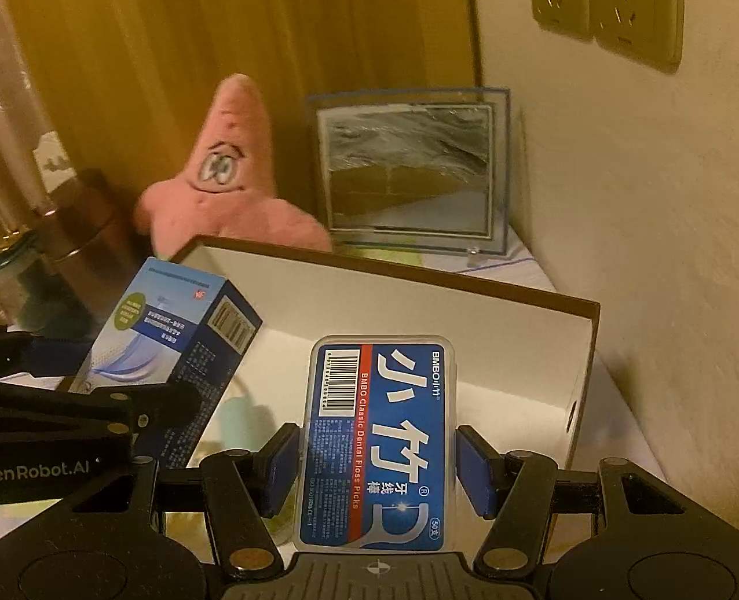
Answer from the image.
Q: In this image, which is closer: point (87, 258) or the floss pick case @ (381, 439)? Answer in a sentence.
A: Weighing point (87, 258) against the floss pick case @ (381, 439) for camera distance, the nearer is the floss pick case @ (381, 439).
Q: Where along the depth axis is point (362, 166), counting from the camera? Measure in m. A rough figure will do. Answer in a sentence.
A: The estimated depth of point (362, 166) from the camera is 0.45 meters.
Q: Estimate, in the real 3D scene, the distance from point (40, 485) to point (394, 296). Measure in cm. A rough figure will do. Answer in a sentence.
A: Point (394, 296) lies at a distance from point (40, 485) of about 25 centimeters.
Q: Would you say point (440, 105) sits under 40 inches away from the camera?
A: Yes
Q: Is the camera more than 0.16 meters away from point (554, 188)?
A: Yes
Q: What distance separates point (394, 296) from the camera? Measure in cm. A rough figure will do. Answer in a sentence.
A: Looking through the camera, point (394, 296) is about 30 centimeters away.
